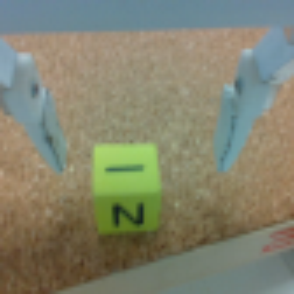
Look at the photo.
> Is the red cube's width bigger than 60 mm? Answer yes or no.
Not in view
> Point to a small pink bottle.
Small pink bottle not visible
> Give the pixel coordinates of a yellow block.
(127, 187)
